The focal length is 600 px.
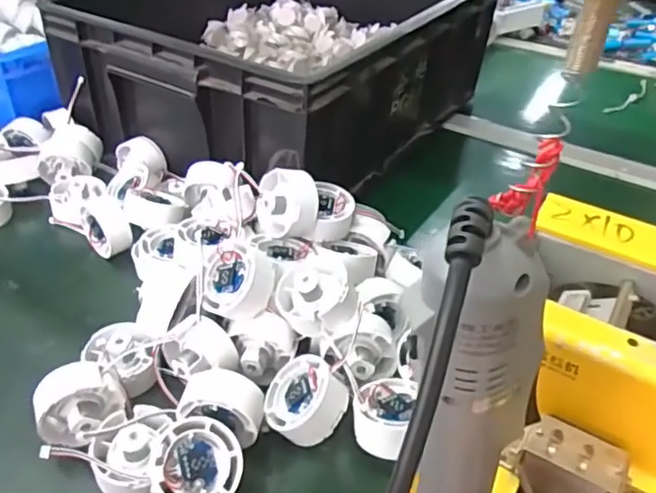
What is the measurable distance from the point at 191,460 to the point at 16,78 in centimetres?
48.1

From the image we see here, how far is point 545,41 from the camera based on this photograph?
109.5 centimetres

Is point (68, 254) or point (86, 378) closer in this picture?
point (86, 378)

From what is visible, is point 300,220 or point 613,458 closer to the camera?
point 613,458

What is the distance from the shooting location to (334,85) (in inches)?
19.77

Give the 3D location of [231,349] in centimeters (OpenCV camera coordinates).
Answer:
(-6.8, 7.1, 41.6)

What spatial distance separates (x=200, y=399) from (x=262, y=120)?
0.267 metres

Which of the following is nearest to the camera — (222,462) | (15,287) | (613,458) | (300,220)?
(613,458)

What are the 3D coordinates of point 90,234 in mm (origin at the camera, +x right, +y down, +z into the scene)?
(-223, -11, 547)

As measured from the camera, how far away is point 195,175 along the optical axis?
55.1cm

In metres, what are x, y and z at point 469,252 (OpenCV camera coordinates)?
(0.035, 0.002, 0.151)

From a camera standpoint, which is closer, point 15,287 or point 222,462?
point 222,462

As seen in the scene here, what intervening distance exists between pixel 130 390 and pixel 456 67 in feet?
1.924

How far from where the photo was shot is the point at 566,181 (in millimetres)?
1088

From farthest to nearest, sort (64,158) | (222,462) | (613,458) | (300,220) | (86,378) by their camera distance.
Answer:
(64,158) > (300,220) > (86,378) > (222,462) > (613,458)

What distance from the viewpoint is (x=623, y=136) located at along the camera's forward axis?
51.20 inches

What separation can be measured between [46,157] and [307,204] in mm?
318

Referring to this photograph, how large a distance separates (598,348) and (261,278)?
0.214m

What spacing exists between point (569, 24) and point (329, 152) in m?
0.775

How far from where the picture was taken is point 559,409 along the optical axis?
1.058ft

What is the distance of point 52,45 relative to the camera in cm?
61.7

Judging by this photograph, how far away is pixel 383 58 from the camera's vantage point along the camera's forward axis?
0.574 metres

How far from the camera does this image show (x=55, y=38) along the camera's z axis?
60.5 cm
